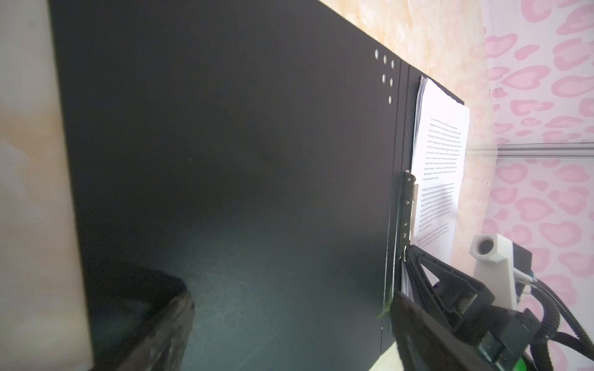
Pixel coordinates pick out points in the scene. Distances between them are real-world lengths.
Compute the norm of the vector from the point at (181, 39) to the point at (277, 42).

About 51 mm, straight-line.

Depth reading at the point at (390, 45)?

Maybe 192 mm.

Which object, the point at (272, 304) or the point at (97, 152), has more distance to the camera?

The point at (272, 304) is further.

